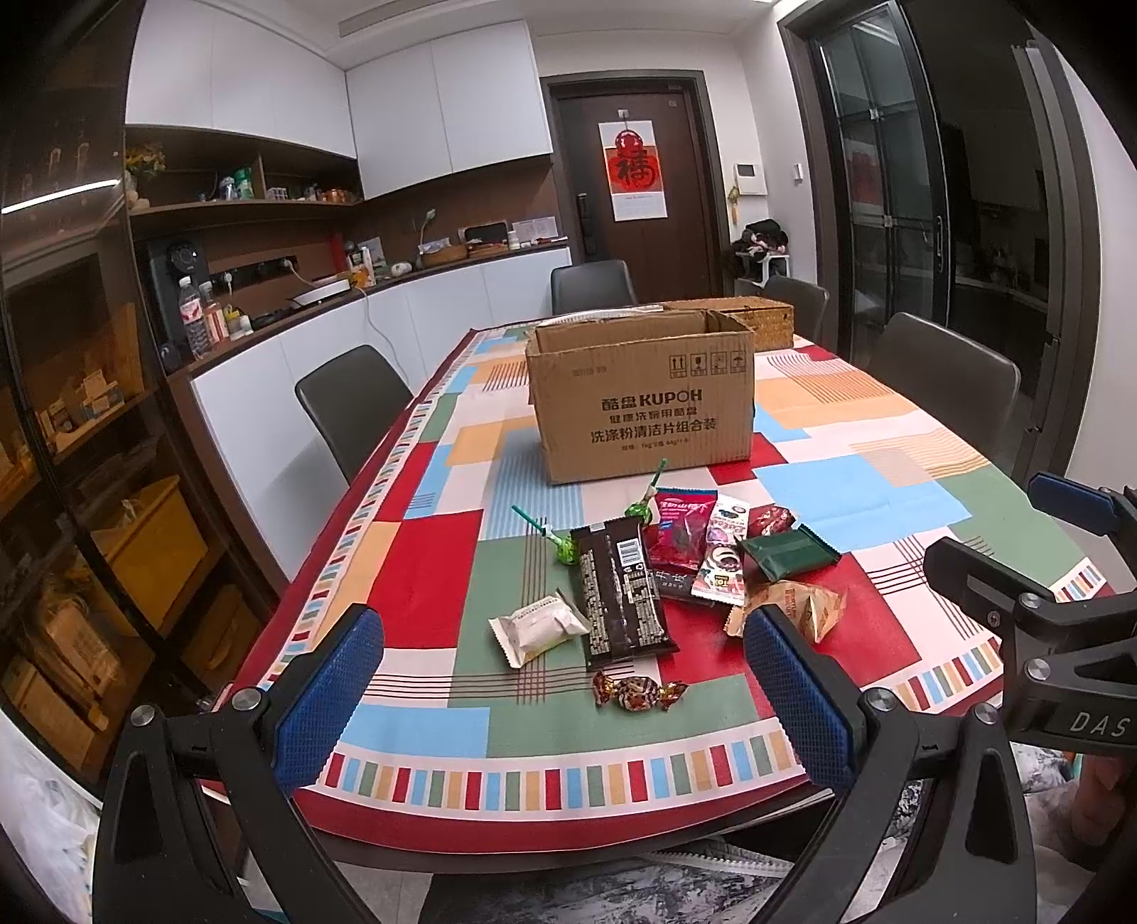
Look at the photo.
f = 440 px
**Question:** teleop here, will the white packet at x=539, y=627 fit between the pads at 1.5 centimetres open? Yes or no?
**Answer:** no

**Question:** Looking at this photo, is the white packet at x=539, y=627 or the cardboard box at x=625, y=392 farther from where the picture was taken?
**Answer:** the cardboard box

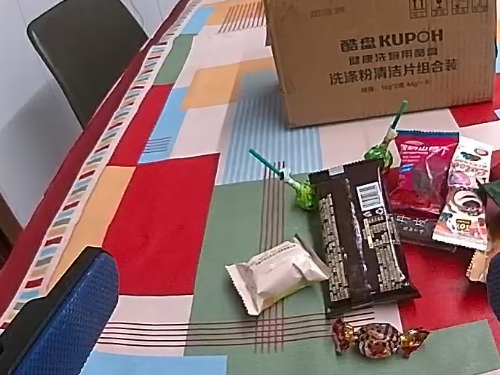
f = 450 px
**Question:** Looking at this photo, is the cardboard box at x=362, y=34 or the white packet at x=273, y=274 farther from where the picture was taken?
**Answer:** the cardboard box

